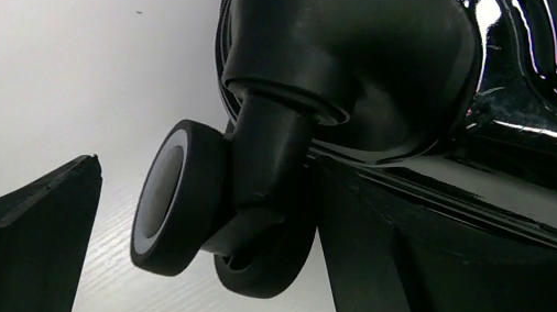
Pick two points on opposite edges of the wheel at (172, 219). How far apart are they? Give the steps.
Real size ≈ 4.9 cm
Opposite edges: (155, 273), (204, 126)
Size in the image = √((204 − 155)² + (273 − 126)²) = 155 px
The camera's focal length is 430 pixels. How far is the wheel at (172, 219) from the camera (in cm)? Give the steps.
Distance = focal length × real size / size in the image = 430 × 4.9 / 155 = 13.6 cm
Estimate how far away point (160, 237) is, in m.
0.130
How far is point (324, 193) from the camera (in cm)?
12.8
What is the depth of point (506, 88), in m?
0.120
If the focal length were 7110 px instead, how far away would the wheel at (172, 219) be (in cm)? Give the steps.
Distance = focal length × real size / size in the image = 7110 × 4.9 / 155 = 224.8 cm
